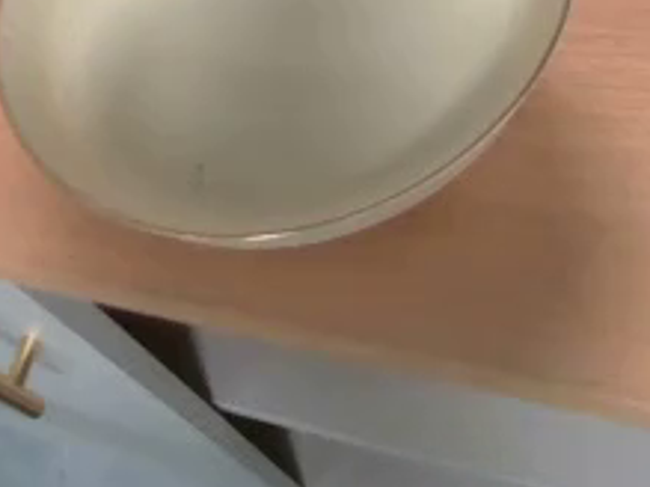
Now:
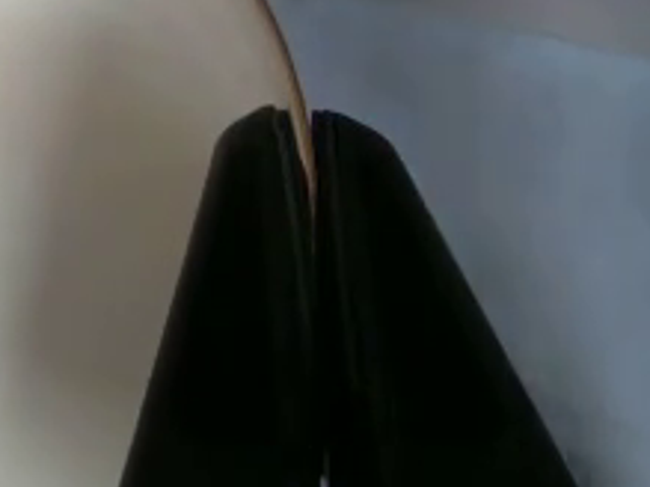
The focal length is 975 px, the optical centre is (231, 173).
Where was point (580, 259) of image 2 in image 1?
out of view
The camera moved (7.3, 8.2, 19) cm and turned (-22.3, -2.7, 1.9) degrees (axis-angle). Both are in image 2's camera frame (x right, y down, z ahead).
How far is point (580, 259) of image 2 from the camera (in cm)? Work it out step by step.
Same point in image 1: out of view, so can't triangulate
Depth ≈ 70.3 cm
